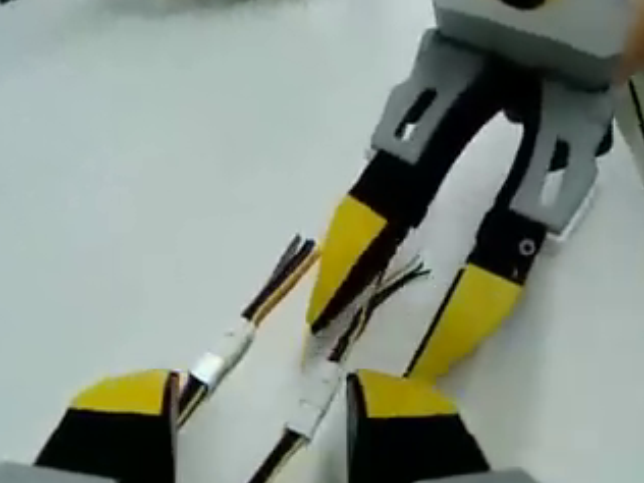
When the spot at (184, 100) and the spot at (396, 58) are compared by camera distance, the farther is the spot at (396, 58).
The distance from the camera to the spot at (204, 477) comes out to 13.7 centimetres.
For the spot at (31, 457) versus the spot at (227, 312), the deeper object is the spot at (227, 312).
The distance separating the spot at (345, 343) and the spot at (396, 58) is roughly 35.0 centimetres.
Measured from the camera, the spot at (237, 369) is 17.1 centimetres away.
The actual distance between the spot at (204, 477) and the spot at (237, 369) is close to 4.9 centimetres.
The distance from the camera to the spot at (345, 343) is 18.4 centimetres.
distance from the spot at (184, 100) to the spot at (227, 312) is roughly 21.9 centimetres
